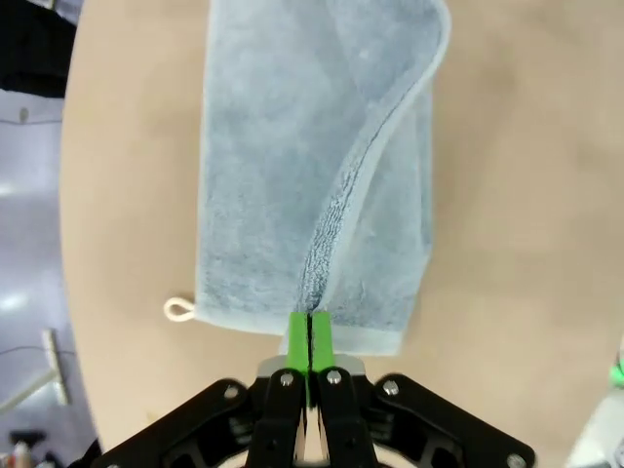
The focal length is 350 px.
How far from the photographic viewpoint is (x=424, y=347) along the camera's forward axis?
279 mm

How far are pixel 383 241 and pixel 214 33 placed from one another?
22.1 centimetres

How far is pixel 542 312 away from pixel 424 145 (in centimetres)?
17.8

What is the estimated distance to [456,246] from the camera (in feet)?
0.85

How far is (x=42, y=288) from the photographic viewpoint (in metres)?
1.41

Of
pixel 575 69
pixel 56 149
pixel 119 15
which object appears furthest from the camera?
pixel 56 149

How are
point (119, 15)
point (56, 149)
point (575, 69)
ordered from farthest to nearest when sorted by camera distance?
point (56, 149), point (119, 15), point (575, 69)

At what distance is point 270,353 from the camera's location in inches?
11.74

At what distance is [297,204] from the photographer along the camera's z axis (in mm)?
271

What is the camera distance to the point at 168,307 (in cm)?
30.3

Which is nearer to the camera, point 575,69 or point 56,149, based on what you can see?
point 575,69

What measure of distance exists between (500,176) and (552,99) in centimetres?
8.6

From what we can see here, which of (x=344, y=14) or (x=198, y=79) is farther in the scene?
(x=198, y=79)

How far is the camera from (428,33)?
0.764ft

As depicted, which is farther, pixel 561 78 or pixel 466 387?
pixel 466 387

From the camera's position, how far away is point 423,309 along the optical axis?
27.3 cm

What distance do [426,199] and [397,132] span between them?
0.06 meters

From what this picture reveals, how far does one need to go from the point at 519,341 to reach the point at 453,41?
25.8 centimetres

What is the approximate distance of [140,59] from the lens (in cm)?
26.7

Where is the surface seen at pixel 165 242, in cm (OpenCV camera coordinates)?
(-12.8, 0.2, 29.3)

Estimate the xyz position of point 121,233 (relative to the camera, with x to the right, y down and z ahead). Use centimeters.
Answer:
(-17.7, -0.6, 29.8)

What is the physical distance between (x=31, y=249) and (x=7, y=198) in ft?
1.09

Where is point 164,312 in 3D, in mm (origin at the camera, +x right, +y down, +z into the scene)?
(-137, 67, 307)
